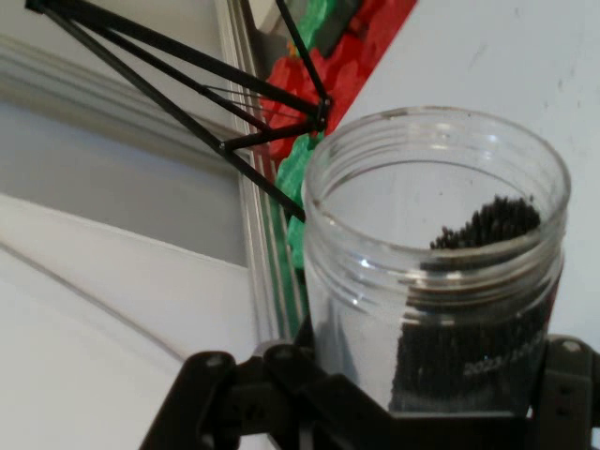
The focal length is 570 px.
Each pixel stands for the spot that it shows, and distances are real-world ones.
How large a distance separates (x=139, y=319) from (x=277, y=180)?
38.0cm

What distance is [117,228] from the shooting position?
0.84 m

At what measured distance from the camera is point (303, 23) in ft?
3.73

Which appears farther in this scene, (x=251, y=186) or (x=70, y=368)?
(x=251, y=186)

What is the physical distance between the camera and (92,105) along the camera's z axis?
3.201 feet

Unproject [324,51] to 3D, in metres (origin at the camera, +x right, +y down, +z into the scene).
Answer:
(0.043, -0.296, 0.966)

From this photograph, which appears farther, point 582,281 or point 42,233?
point 42,233

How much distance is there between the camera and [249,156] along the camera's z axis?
3.529 ft

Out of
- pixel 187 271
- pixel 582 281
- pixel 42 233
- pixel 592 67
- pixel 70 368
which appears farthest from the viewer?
pixel 187 271

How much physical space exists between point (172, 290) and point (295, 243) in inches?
7.80

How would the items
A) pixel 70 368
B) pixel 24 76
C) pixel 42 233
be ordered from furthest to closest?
pixel 24 76 > pixel 42 233 > pixel 70 368

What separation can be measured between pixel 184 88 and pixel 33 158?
1.336 feet

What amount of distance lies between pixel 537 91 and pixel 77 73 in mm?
769

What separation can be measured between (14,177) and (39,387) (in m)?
0.33

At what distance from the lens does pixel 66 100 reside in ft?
3.16

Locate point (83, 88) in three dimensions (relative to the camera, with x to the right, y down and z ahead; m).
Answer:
(-0.363, -0.231, 0.964)

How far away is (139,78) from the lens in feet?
2.44

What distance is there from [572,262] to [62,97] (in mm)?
850

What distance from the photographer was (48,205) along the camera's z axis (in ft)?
2.62

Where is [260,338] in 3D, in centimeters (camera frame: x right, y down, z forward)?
(-5.5, 15.8, 78.9)

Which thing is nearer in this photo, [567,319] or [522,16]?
[567,319]

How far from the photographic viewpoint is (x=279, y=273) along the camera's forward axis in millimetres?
842

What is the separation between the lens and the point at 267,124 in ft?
3.74
